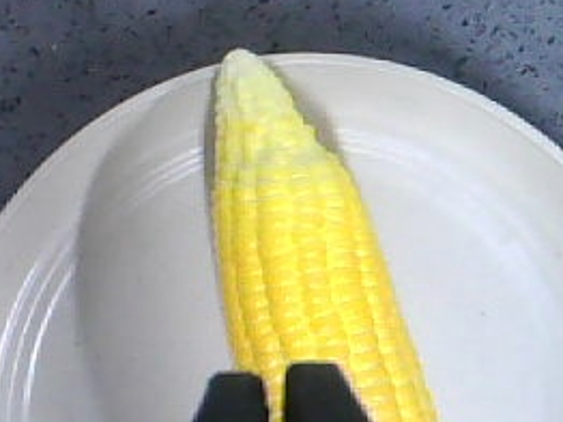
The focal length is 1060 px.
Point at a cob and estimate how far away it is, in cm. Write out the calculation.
Pixel: (308, 296)
Endpoints: (227, 318), (389, 283)
Apparent size = sqrt((389 - 227)^2 + (318 - 283)^2) = 166 px
Real size: about 4.1 cm
Depth = focal length * real size / apparent size = 1060 * 4.1 / 166 = 26.2 cm
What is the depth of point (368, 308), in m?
0.258
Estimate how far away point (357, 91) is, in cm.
28.8
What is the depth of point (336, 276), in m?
0.258
